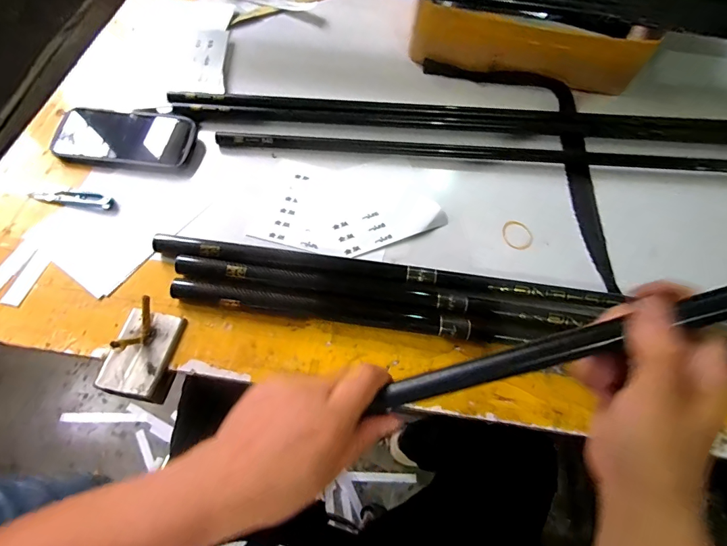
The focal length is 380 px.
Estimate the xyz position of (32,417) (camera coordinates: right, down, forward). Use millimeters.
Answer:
(-842, 367, 962)

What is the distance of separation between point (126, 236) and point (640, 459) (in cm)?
50.0

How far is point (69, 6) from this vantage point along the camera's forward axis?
4.812ft

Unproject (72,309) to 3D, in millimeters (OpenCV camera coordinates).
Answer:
(-300, 37, 390)

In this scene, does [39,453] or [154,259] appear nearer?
[154,259]

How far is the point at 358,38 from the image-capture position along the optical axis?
2.055 feet

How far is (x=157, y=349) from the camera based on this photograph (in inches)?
14.59

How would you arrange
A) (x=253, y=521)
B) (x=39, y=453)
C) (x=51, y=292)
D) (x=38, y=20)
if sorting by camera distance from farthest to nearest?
1. (x=38, y=20)
2. (x=39, y=453)
3. (x=51, y=292)
4. (x=253, y=521)

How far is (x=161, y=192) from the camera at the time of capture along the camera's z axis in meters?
0.466

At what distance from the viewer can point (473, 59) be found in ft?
1.875

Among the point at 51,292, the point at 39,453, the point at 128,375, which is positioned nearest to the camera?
the point at 128,375

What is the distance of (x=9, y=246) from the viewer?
0.416 meters

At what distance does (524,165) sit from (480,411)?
347 mm

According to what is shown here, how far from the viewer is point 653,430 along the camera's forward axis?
0.649 feet

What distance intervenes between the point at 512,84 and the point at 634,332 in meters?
0.520

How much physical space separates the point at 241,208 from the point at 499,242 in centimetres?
32.2

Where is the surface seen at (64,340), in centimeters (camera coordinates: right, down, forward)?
(-29.6, 6.6, 37.4)

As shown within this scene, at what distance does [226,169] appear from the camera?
48.9cm

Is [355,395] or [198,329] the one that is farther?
[198,329]

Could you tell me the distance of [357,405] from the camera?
0.225m

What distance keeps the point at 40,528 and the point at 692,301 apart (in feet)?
1.336

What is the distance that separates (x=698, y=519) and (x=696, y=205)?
42.5 cm

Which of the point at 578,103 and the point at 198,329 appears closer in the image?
the point at 198,329
